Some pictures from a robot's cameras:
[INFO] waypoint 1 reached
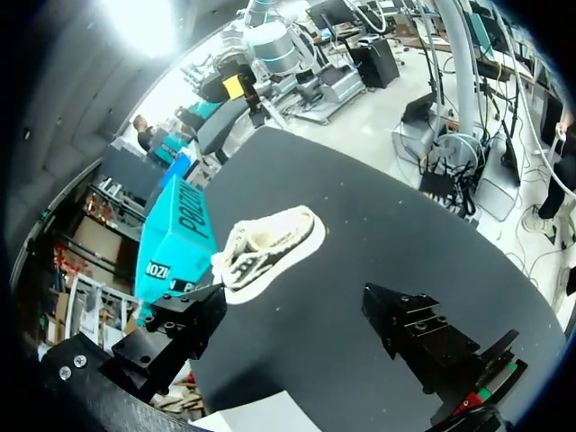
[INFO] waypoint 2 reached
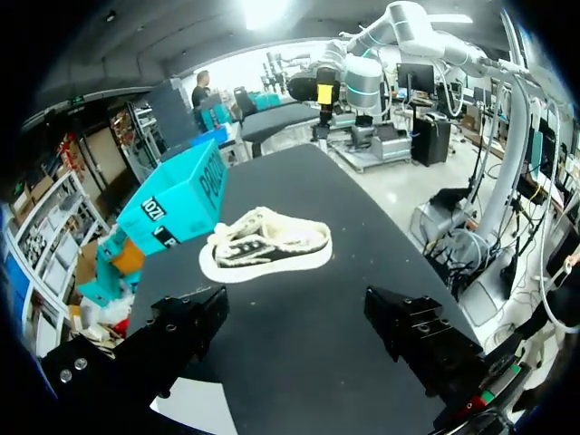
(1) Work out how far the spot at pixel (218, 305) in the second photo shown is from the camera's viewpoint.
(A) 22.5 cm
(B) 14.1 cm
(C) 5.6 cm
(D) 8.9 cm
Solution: D
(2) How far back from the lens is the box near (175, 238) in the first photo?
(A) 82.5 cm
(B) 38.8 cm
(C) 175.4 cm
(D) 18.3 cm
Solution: B
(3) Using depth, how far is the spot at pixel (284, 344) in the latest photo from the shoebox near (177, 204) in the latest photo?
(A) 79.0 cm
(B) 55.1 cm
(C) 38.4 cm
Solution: C
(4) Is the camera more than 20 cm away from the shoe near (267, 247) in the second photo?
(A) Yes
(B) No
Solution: A
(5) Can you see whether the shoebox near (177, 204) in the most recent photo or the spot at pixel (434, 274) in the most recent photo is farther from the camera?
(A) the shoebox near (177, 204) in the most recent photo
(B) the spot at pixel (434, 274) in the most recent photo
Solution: A
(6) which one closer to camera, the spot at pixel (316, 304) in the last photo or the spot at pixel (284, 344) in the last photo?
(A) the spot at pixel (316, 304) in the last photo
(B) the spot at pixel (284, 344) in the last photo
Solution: B
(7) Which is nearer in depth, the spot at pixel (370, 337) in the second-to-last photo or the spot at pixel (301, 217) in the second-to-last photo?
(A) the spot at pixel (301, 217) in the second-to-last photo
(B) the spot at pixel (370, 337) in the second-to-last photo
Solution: B
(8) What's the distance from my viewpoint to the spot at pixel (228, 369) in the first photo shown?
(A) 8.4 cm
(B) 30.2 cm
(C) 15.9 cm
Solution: B
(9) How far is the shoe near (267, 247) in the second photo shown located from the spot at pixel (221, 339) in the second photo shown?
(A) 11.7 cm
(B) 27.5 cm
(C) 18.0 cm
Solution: C
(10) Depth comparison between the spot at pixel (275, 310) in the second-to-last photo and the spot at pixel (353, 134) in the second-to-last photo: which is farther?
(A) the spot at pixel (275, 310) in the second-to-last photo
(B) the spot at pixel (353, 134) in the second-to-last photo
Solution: B
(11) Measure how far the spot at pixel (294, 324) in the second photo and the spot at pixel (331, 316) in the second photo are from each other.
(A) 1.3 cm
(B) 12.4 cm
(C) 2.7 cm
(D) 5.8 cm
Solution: D
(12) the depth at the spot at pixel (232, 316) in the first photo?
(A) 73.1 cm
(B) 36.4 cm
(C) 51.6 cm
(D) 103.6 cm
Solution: B
